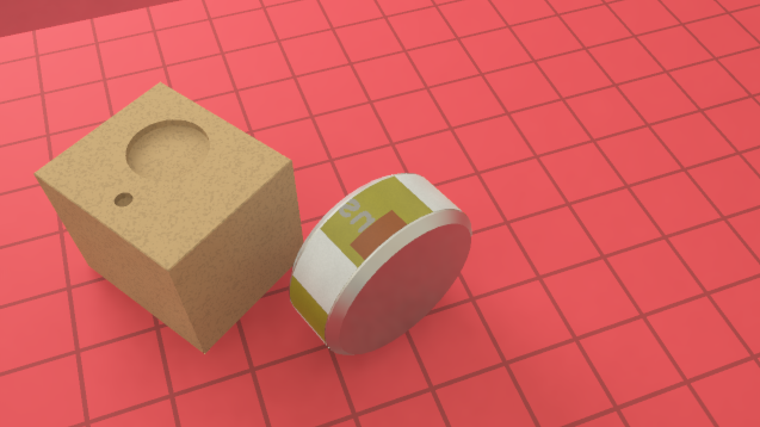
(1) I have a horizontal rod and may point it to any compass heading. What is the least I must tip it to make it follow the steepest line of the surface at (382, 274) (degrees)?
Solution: 89°
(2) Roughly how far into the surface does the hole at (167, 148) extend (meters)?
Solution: 0.004 m
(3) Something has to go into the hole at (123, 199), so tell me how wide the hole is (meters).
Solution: 0.008 m
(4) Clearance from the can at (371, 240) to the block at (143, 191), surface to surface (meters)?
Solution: 0.029 m
